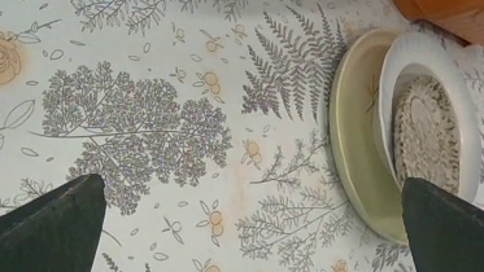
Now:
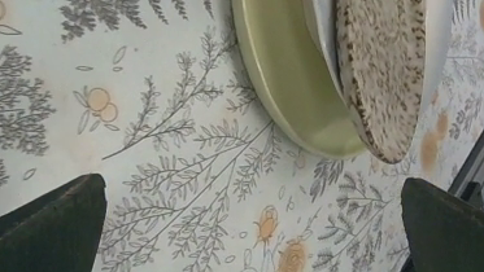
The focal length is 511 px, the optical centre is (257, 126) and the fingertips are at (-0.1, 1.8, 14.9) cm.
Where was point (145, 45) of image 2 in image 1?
[279, 128]
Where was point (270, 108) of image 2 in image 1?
[348, 188]
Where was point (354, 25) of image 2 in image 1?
[406, 139]
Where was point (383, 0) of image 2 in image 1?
[427, 135]
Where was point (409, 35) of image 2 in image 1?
[447, 164]
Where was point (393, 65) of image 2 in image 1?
[434, 177]
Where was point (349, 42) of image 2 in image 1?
[401, 142]
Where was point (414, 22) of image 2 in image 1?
[451, 156]
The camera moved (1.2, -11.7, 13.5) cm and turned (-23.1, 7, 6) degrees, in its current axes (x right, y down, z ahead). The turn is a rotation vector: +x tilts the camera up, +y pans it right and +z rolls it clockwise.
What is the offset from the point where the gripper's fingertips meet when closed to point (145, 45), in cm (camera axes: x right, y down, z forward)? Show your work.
Same point in image 1: (279, 128)
Lens distortion: small
Without the rotation = (279, 128) rotated by (23.1, -7, -6) degrees = (203, -89)
Parallax in y = -89 - 45 = -134 px
Pixels from centre = -89 - 126 = -215 px
Depth = (focal length * move down - pixels from centre * move ahead) / parallax = (511 * (-11.7) - (-215) * 13.5) / (-134) = (-5978.7 - (-2902.5)) / (-134) = -3076.2 / (-134) = 23.0 cm
Right of the camera = (x - centre x) * depth / focal length = (145 - 257) * 23.0 / 511 = -5.0 cm
Down from the camera = (y - centre y) * depth / focal length = (45 - 126) * 23.0 / 511 = -3.6 cm
From the fingertips = (right, down, depth) - fingertips = (-5.0, -3.6, 23.0) - (-0.1, 1.8, 14.9) = (-4.9, -5.4, 8.1) cm
Is that point where the fingertips would close? no
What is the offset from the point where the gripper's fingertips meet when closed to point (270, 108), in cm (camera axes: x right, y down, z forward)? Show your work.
Same point in image 1: (348, 188)
Lens distortion: small
Without the rotation = (348, 188) rotated by (23.1, -7, -6) degrees = (281, -28)
Parallax in y = -28 - 108 = -136 px
Pixels from centre = -28 - 126 = -154 px
Depth = (focal length * move down - pixels from centre * move ahead) / parallax = (511 * (-11.7) - (-154) * 13.5) / (-136) = (-5978.7 - (-2079)) / (-136) = -3899.7 / (-136) = 28.7 cm
Right of the camera = (x - centre x) * depth / focal length = (270 - 257) * 28.7 / 511 = 0.7 cm
Down from the camera = (y - centre y) * depth / focal length = (108 - 126) * 28.7 / 511 = -1.0 cm
From the fingertips = (right, down, depth) - fingertips = (0.7, -1.0, 28.7) - (-0.1, 1.8, 14.9) = (0.8, -2.8, 13.8) cm
Is that point where the fingertips would close? no
